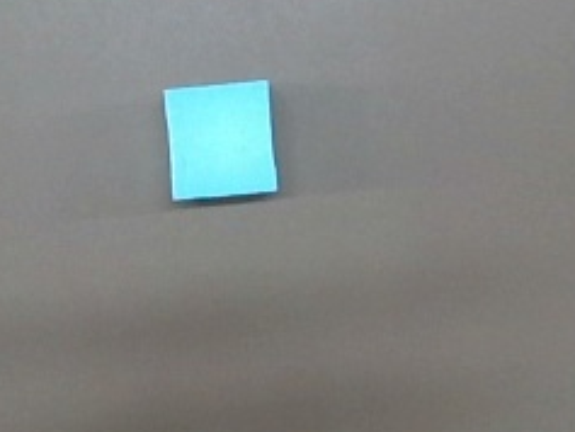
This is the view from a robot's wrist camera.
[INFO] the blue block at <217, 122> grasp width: 6 cm
